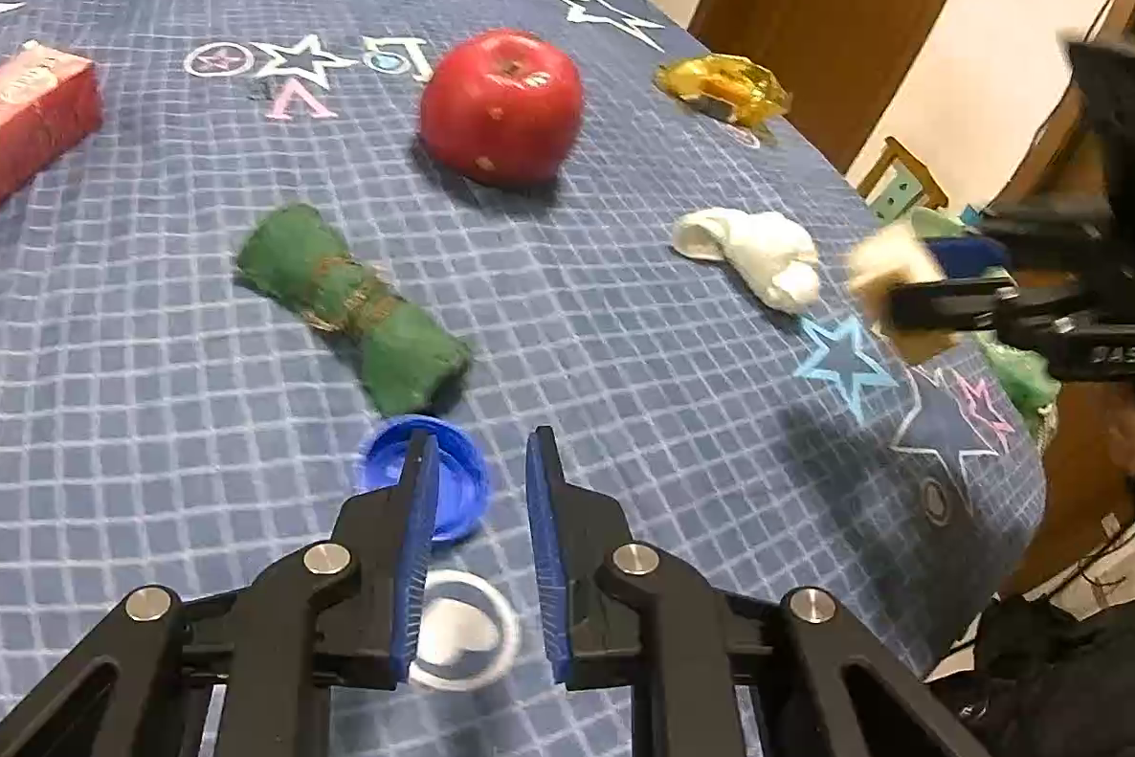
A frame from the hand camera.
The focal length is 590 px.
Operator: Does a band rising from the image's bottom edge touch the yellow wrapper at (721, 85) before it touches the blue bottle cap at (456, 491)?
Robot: No.
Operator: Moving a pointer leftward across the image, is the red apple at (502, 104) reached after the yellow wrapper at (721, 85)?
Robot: Yes.
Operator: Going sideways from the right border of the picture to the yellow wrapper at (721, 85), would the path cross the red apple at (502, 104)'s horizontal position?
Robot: No.
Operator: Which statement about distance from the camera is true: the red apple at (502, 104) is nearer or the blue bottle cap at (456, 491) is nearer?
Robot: The blue bottle cap is nearer.
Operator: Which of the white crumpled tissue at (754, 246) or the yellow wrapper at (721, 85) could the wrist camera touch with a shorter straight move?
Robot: The white crumpled tissue.
